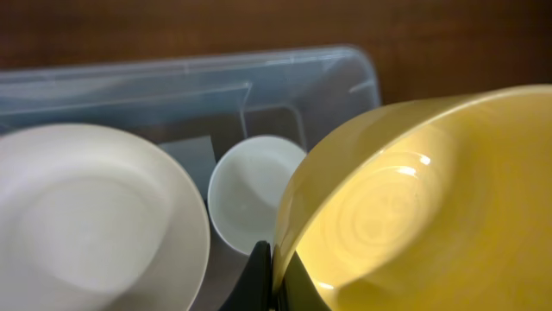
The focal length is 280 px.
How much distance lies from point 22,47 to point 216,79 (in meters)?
0.210

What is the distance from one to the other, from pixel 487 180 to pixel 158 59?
31.6 centimetres

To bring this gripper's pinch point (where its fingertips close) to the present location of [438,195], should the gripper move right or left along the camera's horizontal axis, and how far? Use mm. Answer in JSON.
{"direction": "right", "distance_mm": 80}

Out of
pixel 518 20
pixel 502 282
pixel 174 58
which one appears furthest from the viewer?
pixel 518 20

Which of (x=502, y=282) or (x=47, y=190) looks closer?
(x=502, y=282)

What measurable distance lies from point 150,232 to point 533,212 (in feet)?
0.944

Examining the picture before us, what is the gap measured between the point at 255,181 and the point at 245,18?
0.201 m

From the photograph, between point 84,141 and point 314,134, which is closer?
point 84,141

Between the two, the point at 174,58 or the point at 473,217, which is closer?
the point at 473,217

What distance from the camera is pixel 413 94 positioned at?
1.369ft

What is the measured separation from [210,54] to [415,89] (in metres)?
0.301

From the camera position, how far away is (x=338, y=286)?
13.8cm

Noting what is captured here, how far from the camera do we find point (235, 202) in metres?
0.297

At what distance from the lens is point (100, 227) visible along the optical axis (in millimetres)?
261

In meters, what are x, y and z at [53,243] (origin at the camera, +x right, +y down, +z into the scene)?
(-0.200, 0.077, 0.247)

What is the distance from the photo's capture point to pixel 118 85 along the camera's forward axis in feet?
0.661

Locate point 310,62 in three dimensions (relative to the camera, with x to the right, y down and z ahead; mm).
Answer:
(28, -77, 230)

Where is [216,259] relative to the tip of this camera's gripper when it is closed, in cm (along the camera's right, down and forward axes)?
(-6.8, 8.4, 22.4)

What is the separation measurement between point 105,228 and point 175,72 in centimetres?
16.8

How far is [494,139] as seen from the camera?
118 millimetres

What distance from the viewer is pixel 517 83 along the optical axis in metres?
0.492

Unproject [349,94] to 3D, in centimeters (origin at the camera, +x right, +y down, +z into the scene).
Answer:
(6.7, -5.7, 26.0)

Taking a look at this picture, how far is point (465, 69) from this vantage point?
0.454m

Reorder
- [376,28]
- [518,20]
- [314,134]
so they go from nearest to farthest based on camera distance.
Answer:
[314,134] < [376,28] < [518,20]

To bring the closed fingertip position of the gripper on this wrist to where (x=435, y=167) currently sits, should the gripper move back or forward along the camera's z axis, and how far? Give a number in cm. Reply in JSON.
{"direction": "forward", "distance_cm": 3.5}

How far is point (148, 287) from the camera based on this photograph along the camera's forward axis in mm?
266

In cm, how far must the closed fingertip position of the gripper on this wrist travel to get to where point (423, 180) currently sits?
8.2
